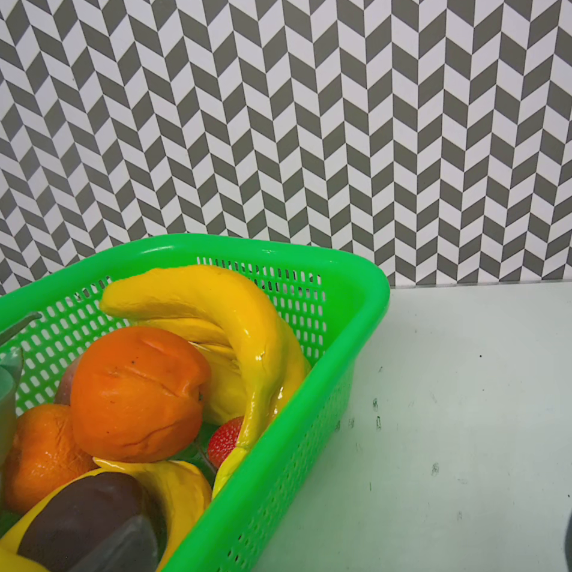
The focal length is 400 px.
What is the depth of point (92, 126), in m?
0.428
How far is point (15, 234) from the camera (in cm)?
49.7
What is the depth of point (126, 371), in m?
0.217
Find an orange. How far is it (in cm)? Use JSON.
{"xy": [138, 391], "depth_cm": 21.3}
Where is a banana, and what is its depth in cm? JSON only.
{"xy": [228, 319], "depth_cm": 24.1}
